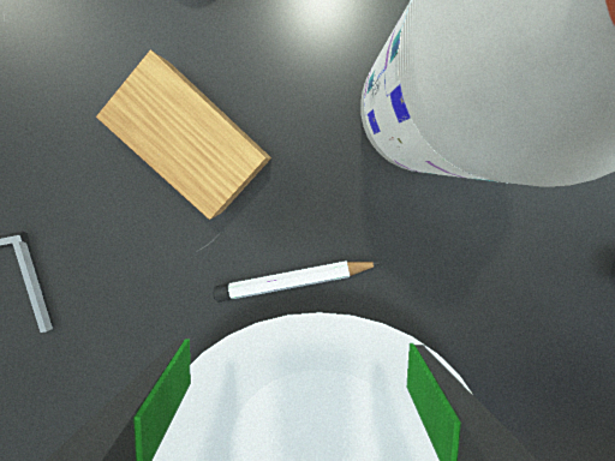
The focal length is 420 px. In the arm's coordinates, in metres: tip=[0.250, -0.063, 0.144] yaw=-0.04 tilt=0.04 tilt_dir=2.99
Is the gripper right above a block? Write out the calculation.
Block: pixel (183, 135)
Spot straight below the gripper: (307, 276)
Error right in the image ≈ -0.056 m
Error up in the image ≈ 0.066 m
Image right, in the arm's axes = (cos(yaw), sin(yaw)) = (cos(-0.04), sin(-0.04)) = (0.999, -0.040)
Image up, in the arm's axes = (-sin(yaw), cos(yaw)) = (0.040, 0.999)
Move = error right × image right + error up × image up = -0.056 × (0.999, -0.040) + 0.066 × (0.040, 0.999) = (-0.053, 0.068) m
Target = tip + move = (0.250, -0.063) + (-0.053, 0.068) = (0.197, 0.005) m
Length of the move = √((-0.053)² + 0.068²) = 0.086 m
Lined up (within 0.02 m)? 0.086 ≥ 0.02, so no
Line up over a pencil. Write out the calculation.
Pencil: pixel (290, 280)
Spot straight below the gripper: (307, 276)
Error right in the image ≈ -0.009 m
Error up in the image ≈ -0.002 m
Image right, in the arm's axes = (cos(yaw), sin(yaw)) = (cos(-0.04), sin(-0.04)) = (0.999, -0.040)
Image up, in the arm's axes = (-sin(yaw), cos(yaw)) = (0.040, 0.999)
Move = error right × image right + error up × image up = -0.009 × (0.999, -0.040) + (-0.002) × (0.040, 0.999) = (-0.009, -0.002) m
Target = tip + move = (0.250, -0.063) + (-0.009, -0.002) = (0.241, -0.065) m
Length of the move = √((-0.009)² + (-0.002)²) = 0.009 m
Already lined up (within 0.02 m)? 0.009 < 0.02, so yes
